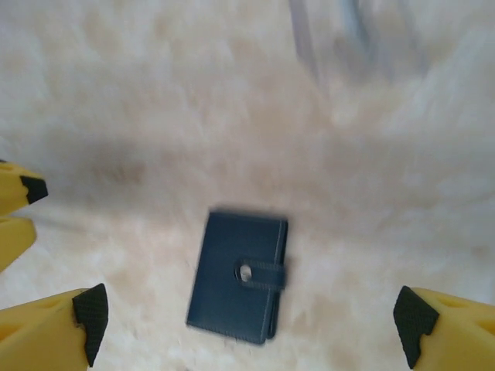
> Depth reading at the card holder?
25.5cm
> How far should the jaws open to grab the card holder?
8.0cm
